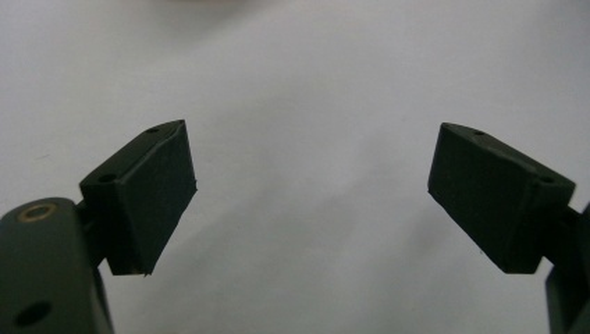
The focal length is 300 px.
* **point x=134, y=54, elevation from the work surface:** 0.0 cm
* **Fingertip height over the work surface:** 2.8 cm
